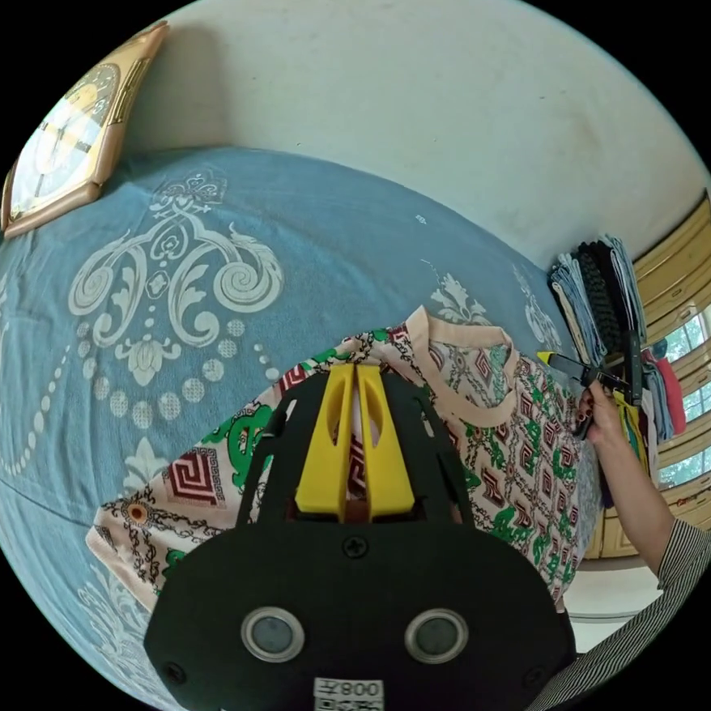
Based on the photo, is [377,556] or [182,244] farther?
[182,244]

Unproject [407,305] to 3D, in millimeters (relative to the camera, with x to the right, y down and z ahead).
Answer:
(57, -55, 241)

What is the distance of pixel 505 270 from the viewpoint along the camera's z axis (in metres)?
0.447

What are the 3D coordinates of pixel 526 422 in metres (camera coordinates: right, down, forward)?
(0.243, 0.089, 0.256)

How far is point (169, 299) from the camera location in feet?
0.475

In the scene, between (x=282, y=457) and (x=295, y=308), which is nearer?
(x=282, y=457)

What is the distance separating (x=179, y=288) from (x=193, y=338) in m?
0.051

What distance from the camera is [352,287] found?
22.0 cm

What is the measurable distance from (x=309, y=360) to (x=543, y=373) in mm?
414

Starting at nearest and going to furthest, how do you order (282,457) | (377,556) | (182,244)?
1. (377,556)
2. (282,457)
3. (182,244)

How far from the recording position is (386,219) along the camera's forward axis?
298mm

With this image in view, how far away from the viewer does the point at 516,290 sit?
0.431 m

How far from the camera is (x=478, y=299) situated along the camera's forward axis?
32.1cm

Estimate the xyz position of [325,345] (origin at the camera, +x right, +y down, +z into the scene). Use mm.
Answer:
(-25, -9, 184)

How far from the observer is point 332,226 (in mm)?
246

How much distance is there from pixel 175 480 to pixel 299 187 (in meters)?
0.344

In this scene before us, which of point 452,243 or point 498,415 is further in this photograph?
point 452,243

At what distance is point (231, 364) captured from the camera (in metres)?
0.149

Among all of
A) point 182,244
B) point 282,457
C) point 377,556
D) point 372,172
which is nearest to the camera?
point 377,556

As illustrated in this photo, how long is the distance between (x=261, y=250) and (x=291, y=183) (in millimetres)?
146

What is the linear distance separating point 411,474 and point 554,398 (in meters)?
0.435

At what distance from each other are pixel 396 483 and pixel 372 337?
0.146 metres

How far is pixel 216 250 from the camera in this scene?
17.8 centimetres
